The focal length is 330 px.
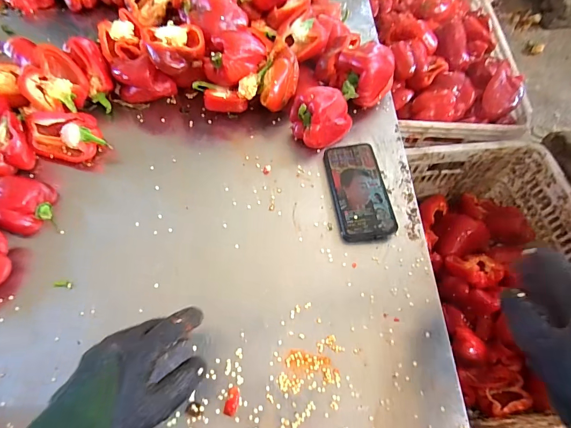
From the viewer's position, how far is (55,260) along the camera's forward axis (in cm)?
44.4

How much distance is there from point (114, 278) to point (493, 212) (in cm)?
78.2

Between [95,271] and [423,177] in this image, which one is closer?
[95,271]

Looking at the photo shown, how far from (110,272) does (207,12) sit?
0.46 m

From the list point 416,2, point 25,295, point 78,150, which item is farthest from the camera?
point 416,2

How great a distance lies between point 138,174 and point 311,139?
27.9 centimetres

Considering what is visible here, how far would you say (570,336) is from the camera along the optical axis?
28.2 cm

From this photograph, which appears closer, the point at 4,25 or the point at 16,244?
the point at 16,244

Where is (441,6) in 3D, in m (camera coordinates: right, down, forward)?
(0.382, -0.508, 0.872)

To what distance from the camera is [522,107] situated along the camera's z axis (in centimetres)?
77.9

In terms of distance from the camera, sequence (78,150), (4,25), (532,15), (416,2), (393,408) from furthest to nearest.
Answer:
1. (532,15)
2. (416,2)
3. (4,25)
4. (78,150)
5. (393,408)

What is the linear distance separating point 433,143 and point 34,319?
2.698 ft

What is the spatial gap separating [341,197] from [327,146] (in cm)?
10.0

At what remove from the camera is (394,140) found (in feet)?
1.88

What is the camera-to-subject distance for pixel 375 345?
408mm

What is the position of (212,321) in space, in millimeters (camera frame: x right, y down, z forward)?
(-94, 138, 415)

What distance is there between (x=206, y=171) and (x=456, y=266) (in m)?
0.54

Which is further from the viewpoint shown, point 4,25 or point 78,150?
point 4,25

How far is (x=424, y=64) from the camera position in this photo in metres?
0.77

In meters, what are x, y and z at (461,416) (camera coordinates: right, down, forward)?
(0.197, 0.230, 0.378)

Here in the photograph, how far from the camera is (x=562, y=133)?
95.5 cm

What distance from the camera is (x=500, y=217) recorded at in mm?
761

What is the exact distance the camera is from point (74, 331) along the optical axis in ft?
1.30
